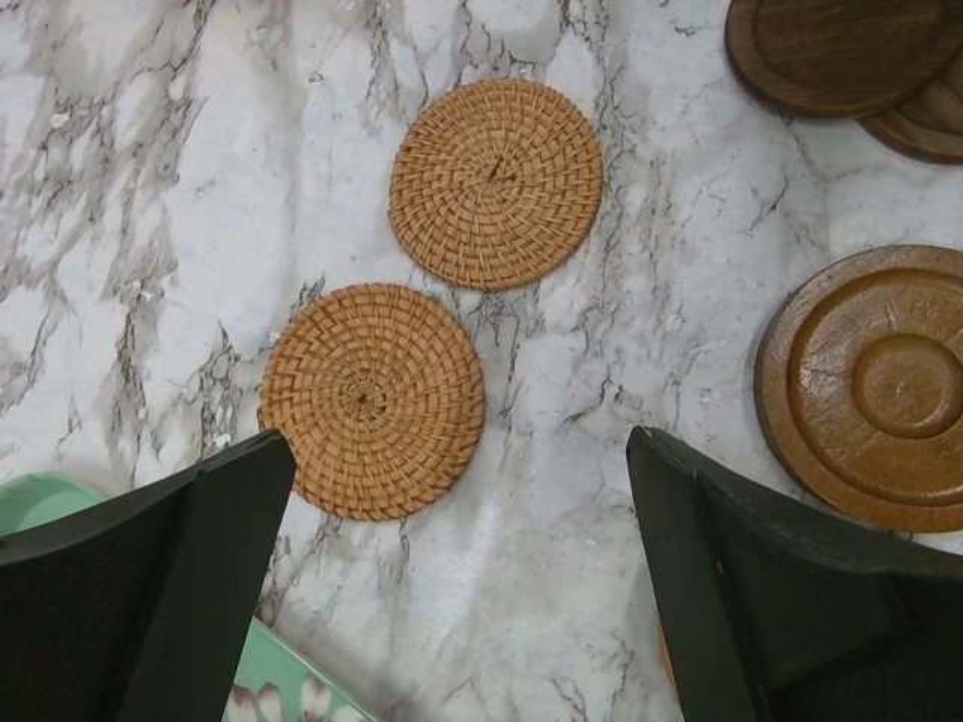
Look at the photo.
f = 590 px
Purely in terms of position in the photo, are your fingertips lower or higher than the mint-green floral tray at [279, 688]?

The fingertips are higher in the photo.

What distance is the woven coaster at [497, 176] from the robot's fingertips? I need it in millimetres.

About 156 mm.

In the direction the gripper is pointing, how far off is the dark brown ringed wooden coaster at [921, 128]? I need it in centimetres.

Still 14 cm.

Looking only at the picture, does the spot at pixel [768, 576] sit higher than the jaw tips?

No.

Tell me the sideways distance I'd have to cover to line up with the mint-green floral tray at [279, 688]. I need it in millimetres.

Maybe 86 mm left.

